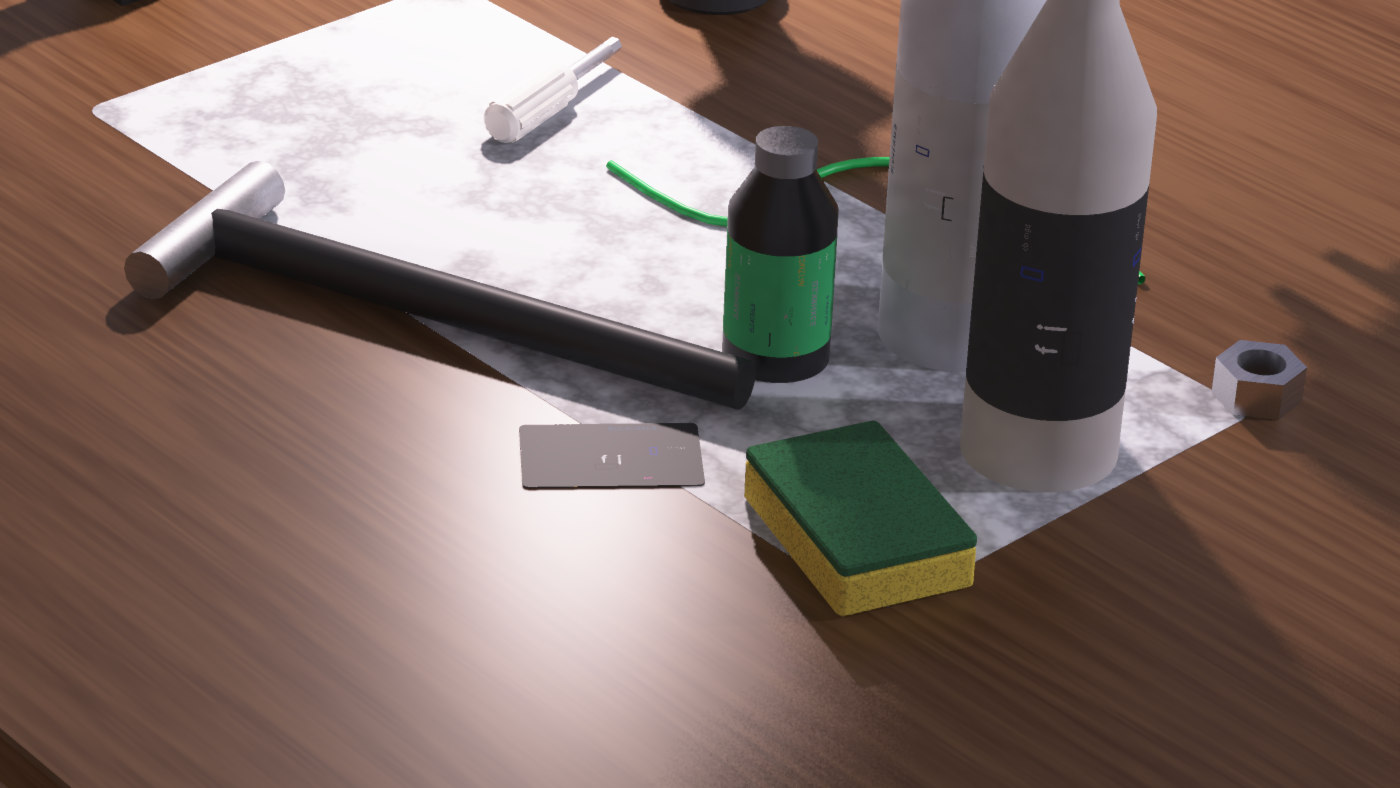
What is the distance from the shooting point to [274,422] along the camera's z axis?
172.7 cm

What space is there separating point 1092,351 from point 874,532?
0.457 ft

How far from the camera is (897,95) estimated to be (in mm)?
1739

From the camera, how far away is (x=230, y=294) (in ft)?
6.00

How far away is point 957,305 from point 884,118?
10.70 inches

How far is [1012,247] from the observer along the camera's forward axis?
64.48 inches

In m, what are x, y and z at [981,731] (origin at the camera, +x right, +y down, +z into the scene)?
(0.120, 0.144, 1.540)

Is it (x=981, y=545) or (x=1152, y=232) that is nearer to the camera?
(x=981, y=545)

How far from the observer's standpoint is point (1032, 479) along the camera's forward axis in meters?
1.70

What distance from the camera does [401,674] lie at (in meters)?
1.56

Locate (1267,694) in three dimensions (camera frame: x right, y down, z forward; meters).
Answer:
(0.247, 0.131, 1.569)

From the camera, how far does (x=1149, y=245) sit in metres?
1.90

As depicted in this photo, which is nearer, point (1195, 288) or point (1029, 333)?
point (1029, 333)

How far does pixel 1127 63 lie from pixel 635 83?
49.2 cm

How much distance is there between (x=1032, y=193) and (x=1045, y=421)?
11.9cm

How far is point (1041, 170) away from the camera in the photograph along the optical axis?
1.61 m

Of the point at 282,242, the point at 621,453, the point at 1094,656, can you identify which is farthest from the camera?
the point at 282,242
